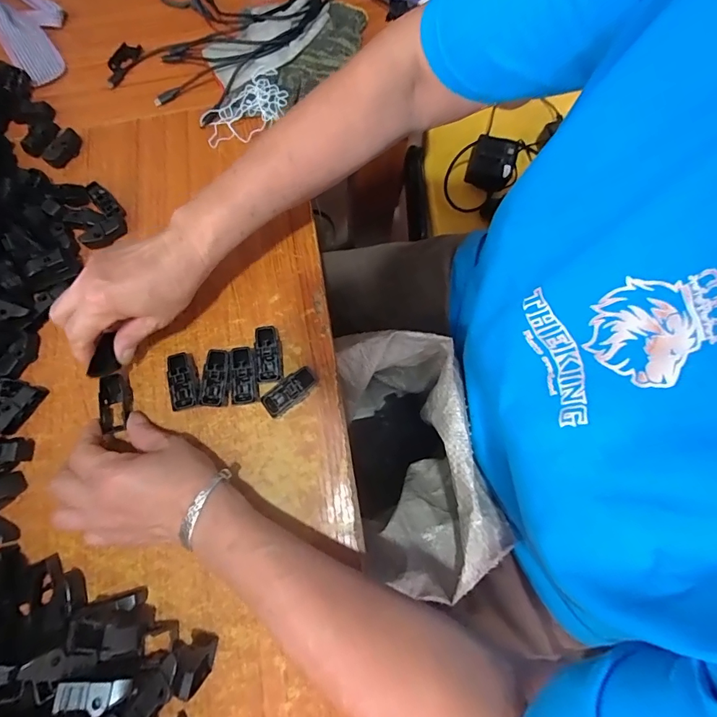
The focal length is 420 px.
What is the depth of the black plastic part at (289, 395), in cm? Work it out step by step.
Edge pixels: (265, 410), (314, 373)
Actual size ≈ 5.3 cm
Size in pixels = sqrt((314 - 265)^2 + (410 - 373)^2) = 61 px
Distance from the camera = focal length * actual size / size in pixels = 420 * 5.3 / 61 = 36.5 cm
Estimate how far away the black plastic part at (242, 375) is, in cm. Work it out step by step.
Edge pixels: (241, 347), (246, 404)
Actual size ≈ 5.2 cm
Size in pixels = sqrt((246 - 241)^2 + (404 - 347)^2) = 57 px
Distance from the camera = focal length * actual size / size in pixels = 420 * 5.2 / 57 = 38.3 cm
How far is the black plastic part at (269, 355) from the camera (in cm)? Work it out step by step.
Edge pixels: (265, 325), (272, 383)
Actual size ≈ 5.3 cm
Size in pixels = sqrt((272 - 265)^2 + (383 - 325)^2) = 58 px
Distance from the camera = focal length * actual size / size in pixels = 420 * 5.3 / 58 = 38.4 cm
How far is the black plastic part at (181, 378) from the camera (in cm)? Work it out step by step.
Edge pixels: (179, 352), (187, 409)
Actual size ≈ 5.1 cm
Size in pixels = sqrt((187 - 179)^2 + (409 - 352)^2) = 58 px
Distance from the camera = focal length * actual size / size in pixels = 420 * 5.1 / 58 = 36.9 cm
